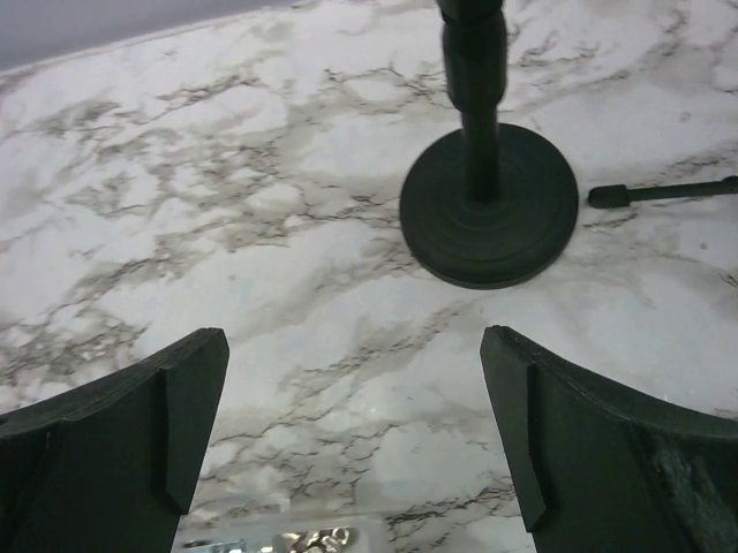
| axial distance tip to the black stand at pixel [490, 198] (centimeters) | 13 |
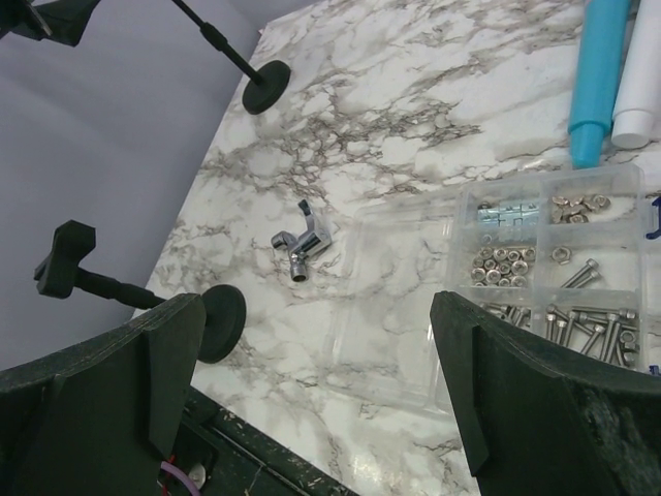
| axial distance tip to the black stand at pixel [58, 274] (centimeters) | 16 |
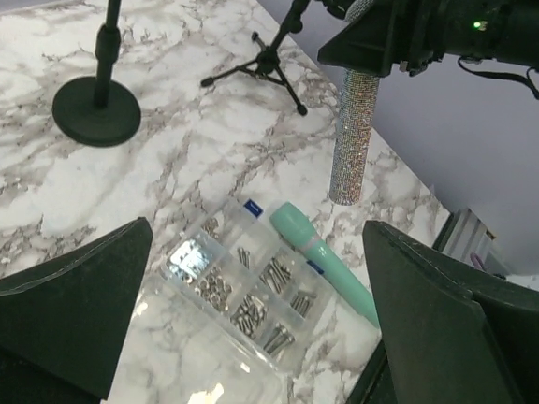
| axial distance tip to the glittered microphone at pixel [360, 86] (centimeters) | 24 |
